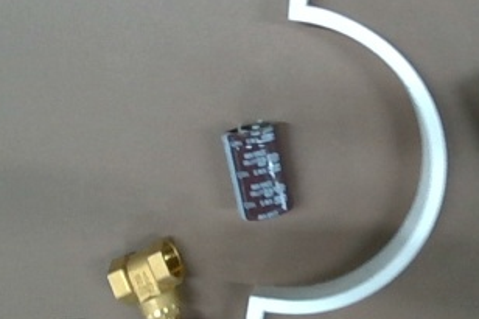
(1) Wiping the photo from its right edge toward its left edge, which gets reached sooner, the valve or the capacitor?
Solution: The capacitor
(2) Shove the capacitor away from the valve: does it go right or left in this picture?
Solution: Right
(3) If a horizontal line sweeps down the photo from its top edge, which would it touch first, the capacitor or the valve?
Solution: The capacitor
